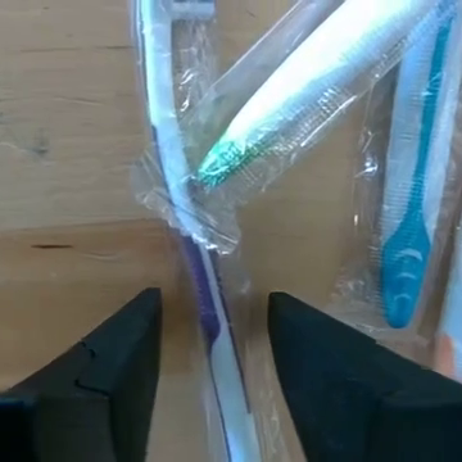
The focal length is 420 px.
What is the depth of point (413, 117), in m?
0.111
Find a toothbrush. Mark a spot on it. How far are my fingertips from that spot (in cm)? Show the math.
Where the fingertips would meet: at (217, 309), depth ≈ 11.0 cm
Toothbrush: at (429, 81), depth ≈ 10.8 cm
Ahead = object depth - fingertip depth = 10.8 - 11.0 = -0.2 cm
Right of the fingertips ≈ 5.6 cm
Down from the fingertips ≈ -6.0 cm
Total distance = sqrt(ahead^2 + right^2 + down^2) = sqrt((-0.2)^2 + 5.6^2 + (-6.0)^2) = 8.2 cm
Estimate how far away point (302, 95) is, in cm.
11.2
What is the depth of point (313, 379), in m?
0.079
